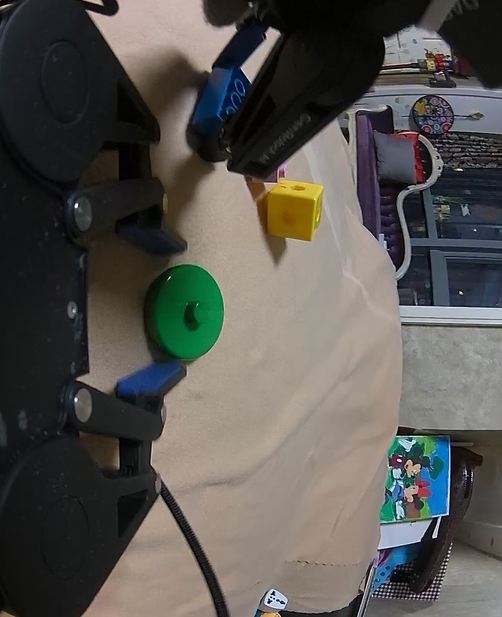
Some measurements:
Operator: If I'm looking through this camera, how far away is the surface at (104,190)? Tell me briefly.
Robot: 0.061 m.
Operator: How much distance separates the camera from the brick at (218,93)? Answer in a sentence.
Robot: I'd estimate 0.166 m.
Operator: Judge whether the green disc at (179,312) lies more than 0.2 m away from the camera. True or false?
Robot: False.
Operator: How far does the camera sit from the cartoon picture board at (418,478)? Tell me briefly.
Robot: About 0.693 m.
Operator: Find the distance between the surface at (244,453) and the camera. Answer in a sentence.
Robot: Its depth is about 0.216 m.
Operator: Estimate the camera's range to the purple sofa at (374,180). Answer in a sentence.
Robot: The depth is 1.722 m.
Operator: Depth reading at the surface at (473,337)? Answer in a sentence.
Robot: It's about 0.814 m away.
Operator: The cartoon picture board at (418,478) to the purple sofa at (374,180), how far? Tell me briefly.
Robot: roughly 1.606 m
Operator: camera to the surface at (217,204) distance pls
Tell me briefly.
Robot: 0.196 m or so.
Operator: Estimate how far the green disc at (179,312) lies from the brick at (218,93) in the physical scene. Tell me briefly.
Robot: Around 0.136 m.
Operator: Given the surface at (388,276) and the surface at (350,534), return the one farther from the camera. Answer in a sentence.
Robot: It's the surface at (388,276).
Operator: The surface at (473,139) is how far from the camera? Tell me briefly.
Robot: Roughly 1.882 m.
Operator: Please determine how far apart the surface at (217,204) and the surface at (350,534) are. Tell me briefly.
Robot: About 0.550 m, straight-line.
